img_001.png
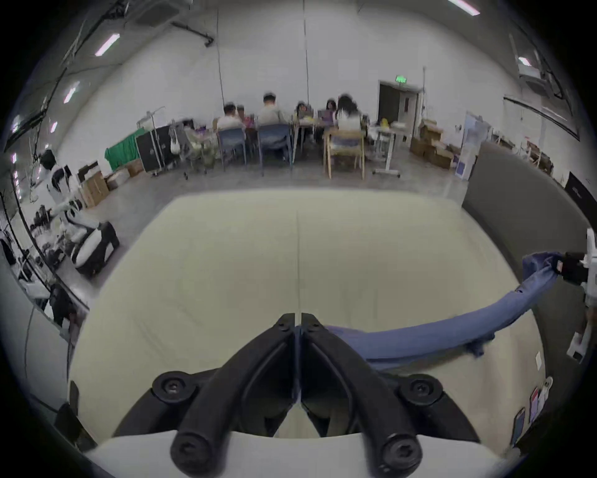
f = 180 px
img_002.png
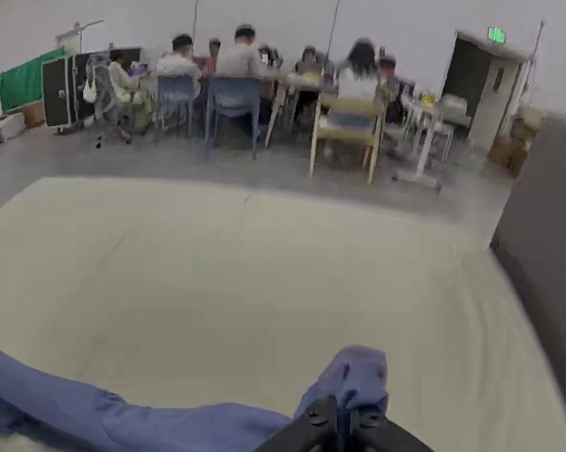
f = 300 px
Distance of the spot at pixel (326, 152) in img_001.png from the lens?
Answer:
2.46 m
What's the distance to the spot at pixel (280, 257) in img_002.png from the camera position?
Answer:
0.73 m
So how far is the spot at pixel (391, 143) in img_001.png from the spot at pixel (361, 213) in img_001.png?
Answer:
2.27 m
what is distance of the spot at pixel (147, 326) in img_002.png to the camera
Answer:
0.52 m
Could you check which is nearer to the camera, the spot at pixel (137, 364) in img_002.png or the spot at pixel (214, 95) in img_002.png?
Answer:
The spot at pixel (137, 364) in img_002.png
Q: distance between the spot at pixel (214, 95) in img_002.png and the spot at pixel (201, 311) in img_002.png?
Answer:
2.53 m
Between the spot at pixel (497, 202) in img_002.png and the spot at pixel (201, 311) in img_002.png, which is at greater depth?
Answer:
The spot at pixel (497, 202) in img_002.png
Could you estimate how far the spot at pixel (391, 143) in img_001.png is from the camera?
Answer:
2.21 m
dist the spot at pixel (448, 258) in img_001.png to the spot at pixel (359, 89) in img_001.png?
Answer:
5.55 m
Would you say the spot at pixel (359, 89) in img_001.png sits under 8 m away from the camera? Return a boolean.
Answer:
True
